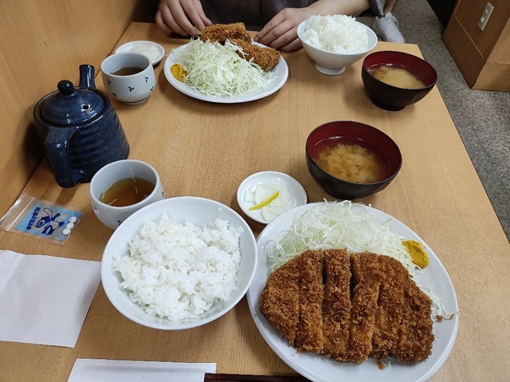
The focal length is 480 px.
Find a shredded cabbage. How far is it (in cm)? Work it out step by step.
Position in the image: (337, 234)
Edge pixels: (273, 242), (401, 238)
Apparent size = sqrt((401 - 273)**2 + (242 - 238)**2) = 128 px
True size ~ 14.5 cm
Depth = focal length * true size / apparent size = 480 * 14.5 / 128 = 54.4 cm
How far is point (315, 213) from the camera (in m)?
0.567
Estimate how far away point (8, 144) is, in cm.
57.2
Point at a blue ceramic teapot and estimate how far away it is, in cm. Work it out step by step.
Position in the image: (80, 130)
Edge pixels: (80, 66), (84, 181)
Apparent size = sqrt((84 - 80)**2 + (181 - 66)**2) = 115 px
True size ~ 13.4 cm
Depth = focal length * true size / apparent size = 480 * 13.4 / 115 = 55.9 cm
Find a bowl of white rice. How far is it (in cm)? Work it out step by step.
Position in the image: (179, 263)
Edge pixels: (103, 285), (254, 241)
Apparent size = sqrt((254 - 103)**2 + (285 - 241)**2) = 157 px
True size ~ 16.4 cm
Depth = focal length * true size / apparent size = 480 * 16.4 / 157 = 50.1 cm
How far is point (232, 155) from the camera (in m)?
0.684
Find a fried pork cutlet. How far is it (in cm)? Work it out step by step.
Position in the image: (350, 307)
Edge pixels: (264, 289), (431, 324)
Apparent size = sqrt((431 - 264)**2 + (324 - 289)**2) = 171 px
True size ~ 17.0 cm
Depth = focal length * true size / apparent size = 480 * 17.0 / 171 = 47.7 cm
